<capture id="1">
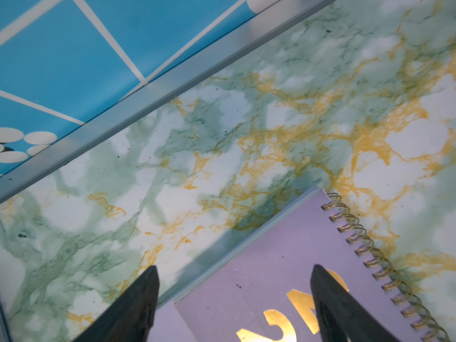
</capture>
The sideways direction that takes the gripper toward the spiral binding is right.
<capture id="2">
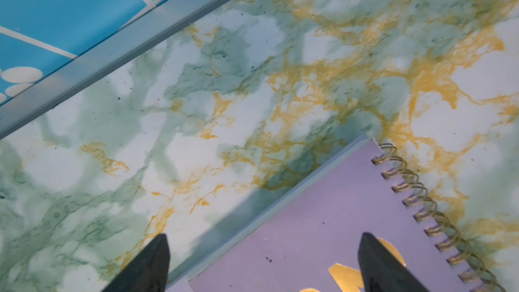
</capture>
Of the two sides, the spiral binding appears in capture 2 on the right.
